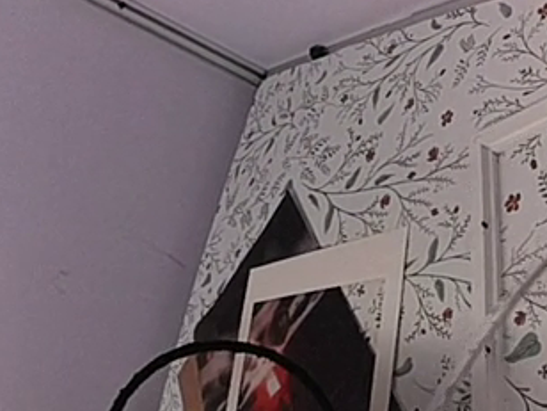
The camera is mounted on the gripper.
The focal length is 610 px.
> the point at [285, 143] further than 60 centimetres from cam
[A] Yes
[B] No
A
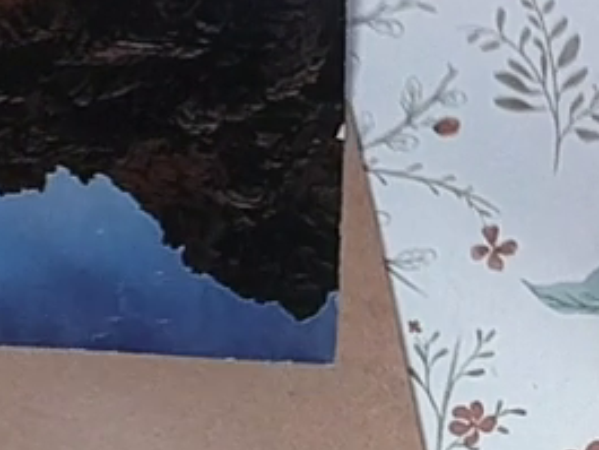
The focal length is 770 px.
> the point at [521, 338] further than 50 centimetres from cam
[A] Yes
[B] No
B
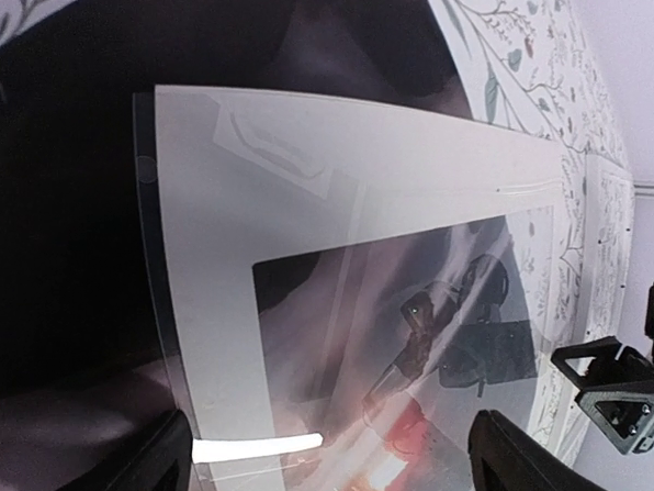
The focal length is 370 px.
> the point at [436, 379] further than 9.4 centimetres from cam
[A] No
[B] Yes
B
